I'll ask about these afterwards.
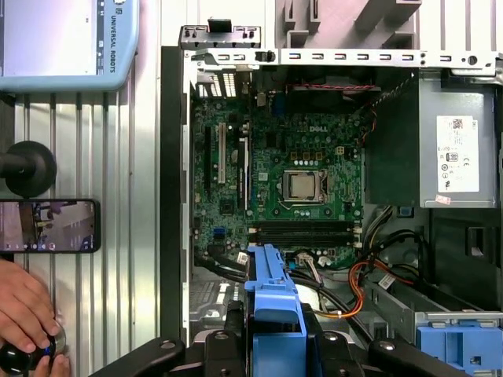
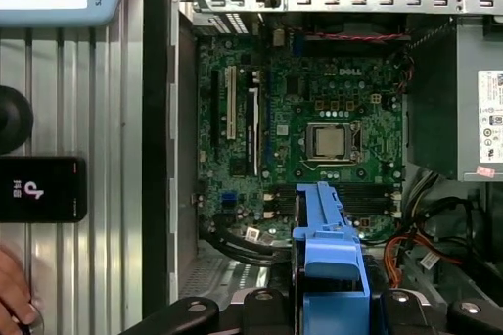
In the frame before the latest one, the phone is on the left.
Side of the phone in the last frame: left.
